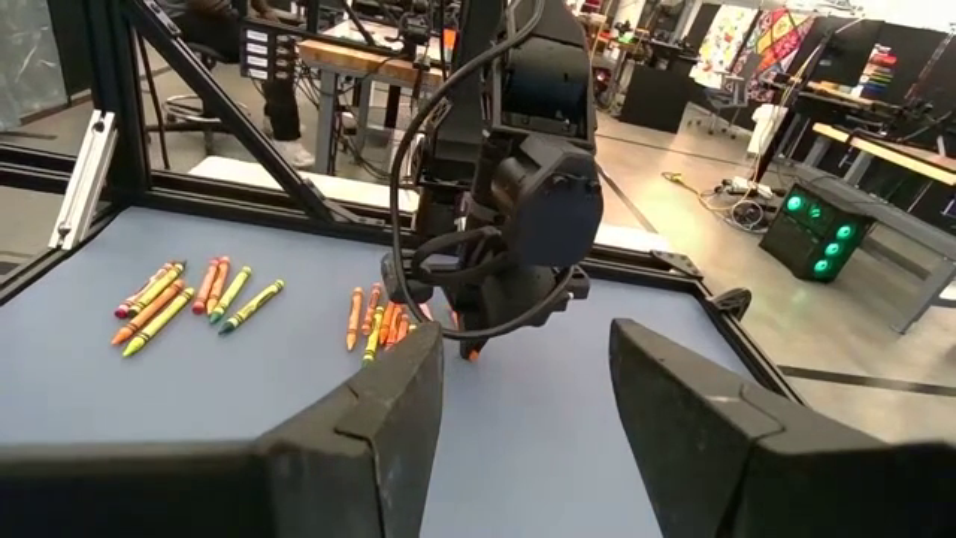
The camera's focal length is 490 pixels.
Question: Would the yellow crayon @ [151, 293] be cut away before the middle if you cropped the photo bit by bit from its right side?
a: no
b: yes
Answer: a

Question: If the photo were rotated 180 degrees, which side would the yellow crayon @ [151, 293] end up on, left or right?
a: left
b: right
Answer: b

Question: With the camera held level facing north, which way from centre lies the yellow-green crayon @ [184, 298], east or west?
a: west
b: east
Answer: a

